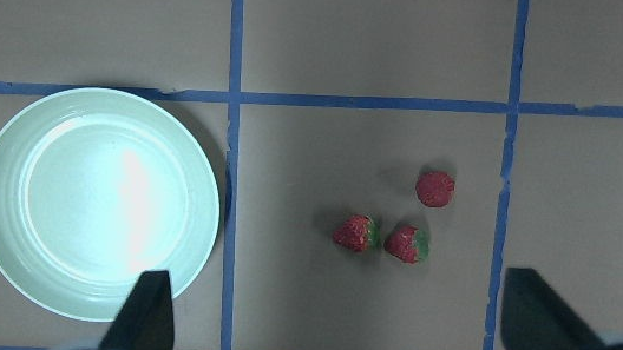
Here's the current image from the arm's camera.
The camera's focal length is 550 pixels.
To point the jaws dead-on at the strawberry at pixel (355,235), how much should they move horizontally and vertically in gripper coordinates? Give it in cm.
3.1 cm right and 8.8 cm down.
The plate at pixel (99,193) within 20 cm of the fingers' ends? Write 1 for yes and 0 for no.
0
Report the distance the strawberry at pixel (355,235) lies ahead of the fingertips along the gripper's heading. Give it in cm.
28.2 cm.
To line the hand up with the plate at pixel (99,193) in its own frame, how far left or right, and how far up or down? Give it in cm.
18.4 cm left and 5.9 cm down.
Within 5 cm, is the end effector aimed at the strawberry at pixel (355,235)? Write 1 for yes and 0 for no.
0
